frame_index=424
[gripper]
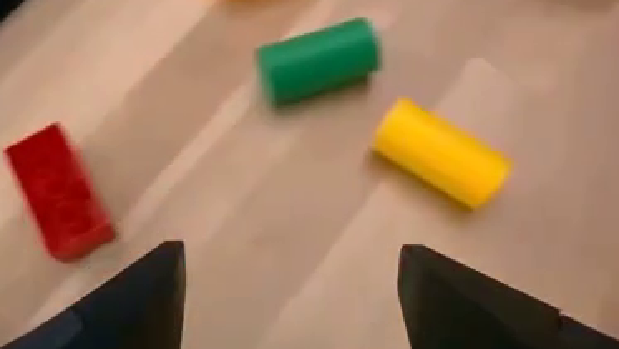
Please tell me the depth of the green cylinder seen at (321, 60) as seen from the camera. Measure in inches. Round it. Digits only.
11
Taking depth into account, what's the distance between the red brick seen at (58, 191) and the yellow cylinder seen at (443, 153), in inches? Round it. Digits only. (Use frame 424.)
7
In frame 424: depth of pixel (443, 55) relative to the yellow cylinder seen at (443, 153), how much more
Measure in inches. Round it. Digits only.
2
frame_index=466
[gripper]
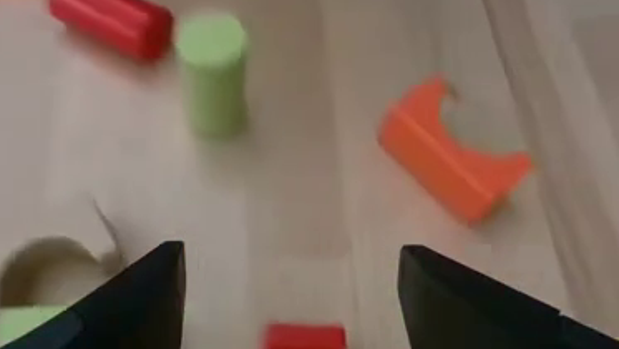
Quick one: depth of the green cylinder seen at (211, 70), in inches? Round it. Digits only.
8
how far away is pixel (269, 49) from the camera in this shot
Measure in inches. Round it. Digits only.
11
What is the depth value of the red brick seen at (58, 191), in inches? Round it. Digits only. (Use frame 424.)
10
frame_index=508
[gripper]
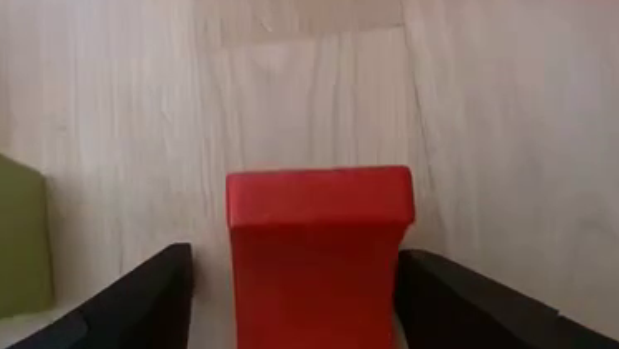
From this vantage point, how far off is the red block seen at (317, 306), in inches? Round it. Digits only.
4
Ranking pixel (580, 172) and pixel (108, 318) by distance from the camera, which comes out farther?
pixel (580, 172)
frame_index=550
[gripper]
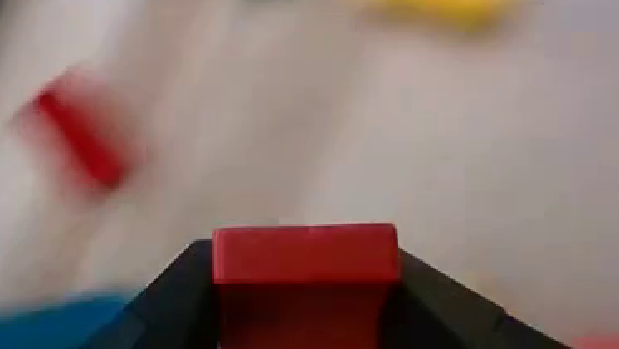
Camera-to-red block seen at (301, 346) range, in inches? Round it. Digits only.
4
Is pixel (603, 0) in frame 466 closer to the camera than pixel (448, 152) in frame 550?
no
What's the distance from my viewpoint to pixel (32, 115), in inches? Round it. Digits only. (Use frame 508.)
4
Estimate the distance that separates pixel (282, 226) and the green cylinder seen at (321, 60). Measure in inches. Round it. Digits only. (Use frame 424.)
3
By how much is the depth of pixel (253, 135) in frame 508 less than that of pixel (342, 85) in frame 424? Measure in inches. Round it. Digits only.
8
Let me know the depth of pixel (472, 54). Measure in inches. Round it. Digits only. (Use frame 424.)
13
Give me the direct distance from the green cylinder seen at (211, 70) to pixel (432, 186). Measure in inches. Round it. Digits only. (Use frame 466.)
5
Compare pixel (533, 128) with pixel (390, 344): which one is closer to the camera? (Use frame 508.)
pixel (390, 344)
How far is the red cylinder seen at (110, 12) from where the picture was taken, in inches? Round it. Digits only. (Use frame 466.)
10
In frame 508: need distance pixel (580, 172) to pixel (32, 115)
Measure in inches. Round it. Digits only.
5
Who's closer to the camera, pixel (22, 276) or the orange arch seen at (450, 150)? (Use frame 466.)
pixel (22, 276)
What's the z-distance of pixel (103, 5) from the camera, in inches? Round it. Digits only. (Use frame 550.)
12
